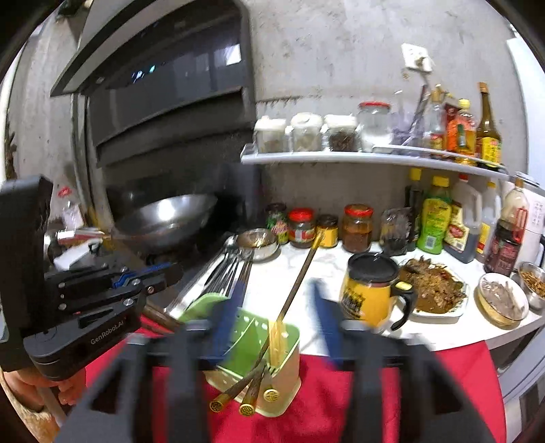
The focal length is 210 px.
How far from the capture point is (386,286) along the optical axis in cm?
27.0

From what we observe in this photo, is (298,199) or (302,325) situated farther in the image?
(298,199)

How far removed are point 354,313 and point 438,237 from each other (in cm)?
44.1

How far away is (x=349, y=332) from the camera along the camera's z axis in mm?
82

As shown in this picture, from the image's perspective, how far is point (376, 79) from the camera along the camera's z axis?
434 mm

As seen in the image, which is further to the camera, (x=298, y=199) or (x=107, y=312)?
(x=298, y=199)

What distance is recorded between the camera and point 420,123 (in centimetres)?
38.5

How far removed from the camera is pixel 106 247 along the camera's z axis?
2.265 feet

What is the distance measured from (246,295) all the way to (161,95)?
0.72m

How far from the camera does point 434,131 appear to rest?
38.5 cm

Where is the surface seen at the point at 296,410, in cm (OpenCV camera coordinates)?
(3.0, 24.8, 21.4)

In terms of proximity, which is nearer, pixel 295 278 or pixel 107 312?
pixel 107 312

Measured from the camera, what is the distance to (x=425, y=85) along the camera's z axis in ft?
0.98

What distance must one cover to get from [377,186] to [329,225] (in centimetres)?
19.2

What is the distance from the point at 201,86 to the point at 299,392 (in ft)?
2.59

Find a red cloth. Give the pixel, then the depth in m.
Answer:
(341, 402), 0.215 m

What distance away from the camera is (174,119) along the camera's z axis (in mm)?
603

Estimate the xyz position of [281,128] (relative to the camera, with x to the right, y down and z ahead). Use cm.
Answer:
(1.6, -26.7, 48.9)

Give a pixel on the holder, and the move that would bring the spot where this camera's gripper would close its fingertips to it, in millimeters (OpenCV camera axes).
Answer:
(248,344), offset (-36, 111, 120)
